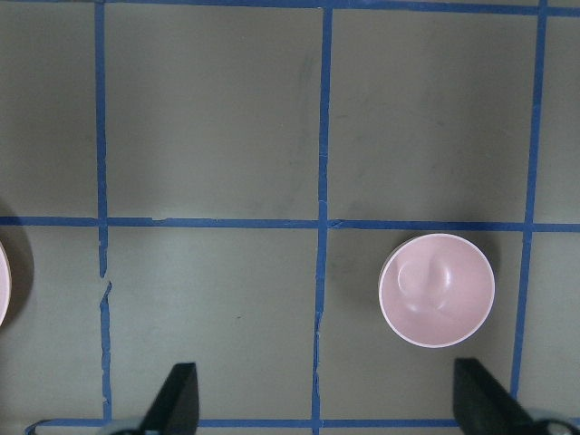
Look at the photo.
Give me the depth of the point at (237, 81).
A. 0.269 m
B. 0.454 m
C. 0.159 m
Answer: B
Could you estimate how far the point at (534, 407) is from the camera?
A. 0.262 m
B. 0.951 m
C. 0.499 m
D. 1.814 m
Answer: C
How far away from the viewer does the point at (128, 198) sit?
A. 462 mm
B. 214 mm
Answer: A
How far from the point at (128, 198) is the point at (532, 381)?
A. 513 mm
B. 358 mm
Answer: A
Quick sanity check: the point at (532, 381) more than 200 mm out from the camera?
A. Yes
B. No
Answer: A
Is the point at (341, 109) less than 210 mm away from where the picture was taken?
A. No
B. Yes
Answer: A
